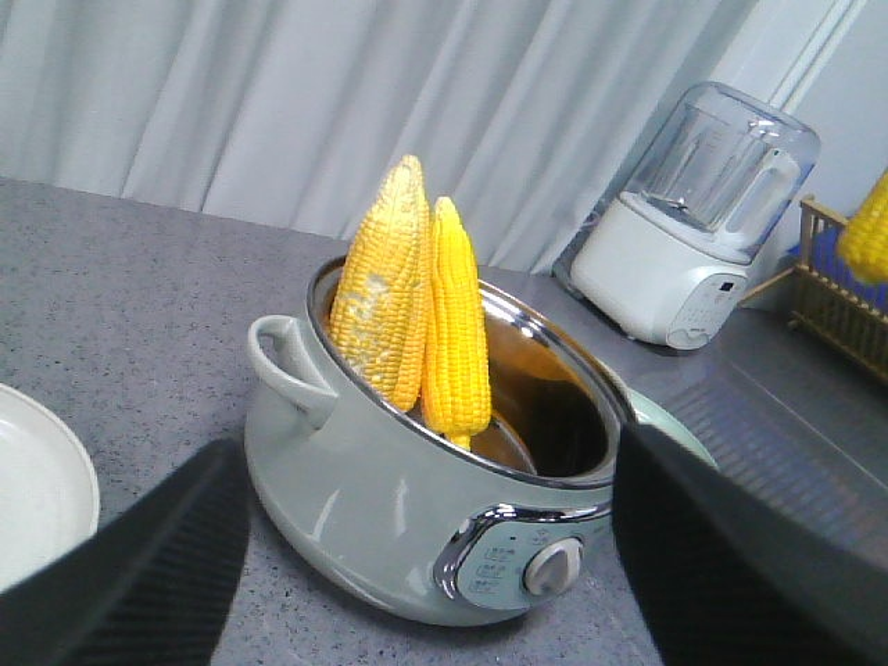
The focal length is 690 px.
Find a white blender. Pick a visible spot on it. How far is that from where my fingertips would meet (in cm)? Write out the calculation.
Where the fingertips would meet: pixel (429, 476), depth ≈ 12.0 cm
White blender: pixel (668, 255), depth ≈ 95.5 cm
Ahead = object depth - fingertip depth = 95.5 - 12.0 = 83.5 cm
Right of the fingertips ≈ 33.1 cm
Down from the fingertips ≈ -9.9 cm
Distance = sqrt(ahead^2 + right^2 + down^2) = sqrt(83.5^2 + 33.1^2 + (-9.9)^2) = 90.4 cm
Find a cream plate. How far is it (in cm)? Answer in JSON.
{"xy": [47, 475], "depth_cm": 37.3}
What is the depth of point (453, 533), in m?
0.36
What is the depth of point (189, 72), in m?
0.65
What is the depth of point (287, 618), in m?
0.38
